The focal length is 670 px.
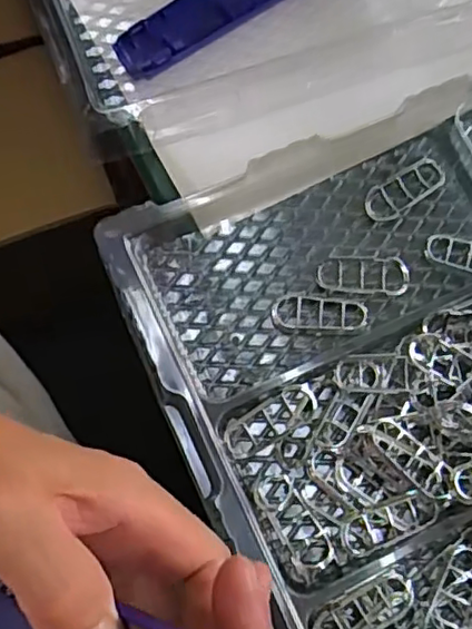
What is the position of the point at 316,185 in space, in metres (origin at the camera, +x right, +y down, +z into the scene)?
(0.049, -0.077, 0.395)

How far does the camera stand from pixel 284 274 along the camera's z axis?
1.256ft

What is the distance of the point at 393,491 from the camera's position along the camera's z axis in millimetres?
345

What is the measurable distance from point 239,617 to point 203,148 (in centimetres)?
28.2

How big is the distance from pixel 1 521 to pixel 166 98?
266 millimetres

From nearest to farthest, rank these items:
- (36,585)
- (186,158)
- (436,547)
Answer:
(36,585) → (436,547) → (186,158)

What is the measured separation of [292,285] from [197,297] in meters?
0.054

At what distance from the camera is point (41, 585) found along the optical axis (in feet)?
0.676

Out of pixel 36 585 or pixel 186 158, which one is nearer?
pixel 36 585

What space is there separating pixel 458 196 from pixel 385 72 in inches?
3.76

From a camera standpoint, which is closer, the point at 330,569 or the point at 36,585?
the point at 36,585

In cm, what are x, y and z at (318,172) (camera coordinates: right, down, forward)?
(5.0, -8.5, 39.2)

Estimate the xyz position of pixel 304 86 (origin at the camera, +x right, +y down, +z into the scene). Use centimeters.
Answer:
(4.3, -14.1, 41.0)

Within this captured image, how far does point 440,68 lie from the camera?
1.382 feet

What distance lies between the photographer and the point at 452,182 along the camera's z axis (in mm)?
393

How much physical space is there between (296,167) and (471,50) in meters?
0.148

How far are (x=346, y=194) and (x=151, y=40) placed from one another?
0.491 ft

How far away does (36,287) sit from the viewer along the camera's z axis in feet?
1.701

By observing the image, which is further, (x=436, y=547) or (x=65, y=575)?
(x=436, y=547)

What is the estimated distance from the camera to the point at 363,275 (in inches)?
15.00

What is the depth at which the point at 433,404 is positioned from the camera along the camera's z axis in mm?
351

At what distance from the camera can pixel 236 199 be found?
1.256ft

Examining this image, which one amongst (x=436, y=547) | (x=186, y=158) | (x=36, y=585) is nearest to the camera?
(x=36, y=585)
